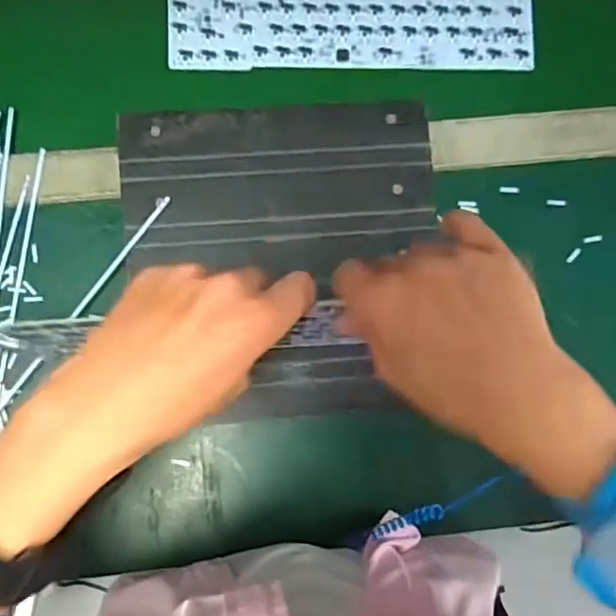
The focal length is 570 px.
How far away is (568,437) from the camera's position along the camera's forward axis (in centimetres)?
21.9

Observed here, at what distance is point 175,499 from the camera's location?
42.6 centimetres

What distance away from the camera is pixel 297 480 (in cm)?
44.1

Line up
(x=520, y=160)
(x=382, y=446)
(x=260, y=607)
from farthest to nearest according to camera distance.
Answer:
(x=520, y=160) → (x=382, y=446) → (x=260, y=607)

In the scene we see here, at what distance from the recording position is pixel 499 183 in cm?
50.4

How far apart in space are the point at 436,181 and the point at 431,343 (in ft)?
0.950

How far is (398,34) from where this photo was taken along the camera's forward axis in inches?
20.73

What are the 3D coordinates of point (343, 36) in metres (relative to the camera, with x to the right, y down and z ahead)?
(0.029, -0.227, 0.522)

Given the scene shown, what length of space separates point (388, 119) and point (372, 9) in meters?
0.111

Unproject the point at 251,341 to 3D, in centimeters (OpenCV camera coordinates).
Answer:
(-2.3, 1.4, 22.7)

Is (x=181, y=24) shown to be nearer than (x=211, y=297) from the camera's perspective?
No

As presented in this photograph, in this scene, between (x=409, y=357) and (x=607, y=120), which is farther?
(x=607, y=120)

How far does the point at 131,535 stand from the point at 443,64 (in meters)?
0.470

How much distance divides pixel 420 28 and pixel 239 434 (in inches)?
14.94

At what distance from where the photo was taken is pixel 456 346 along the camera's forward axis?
22.7 cm

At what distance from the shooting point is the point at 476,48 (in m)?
0.532

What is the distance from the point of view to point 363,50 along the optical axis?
52.3cm

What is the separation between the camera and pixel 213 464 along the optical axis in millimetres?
437

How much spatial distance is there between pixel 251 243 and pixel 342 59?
0.615 feet

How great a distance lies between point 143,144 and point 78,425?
1.042 ft

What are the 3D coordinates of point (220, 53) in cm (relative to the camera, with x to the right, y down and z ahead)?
(-7.6, -21.0, 50.5)

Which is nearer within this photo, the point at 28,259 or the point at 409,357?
the point at 409,357

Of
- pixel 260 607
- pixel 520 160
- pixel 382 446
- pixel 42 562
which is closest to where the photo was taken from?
pixel 42 562
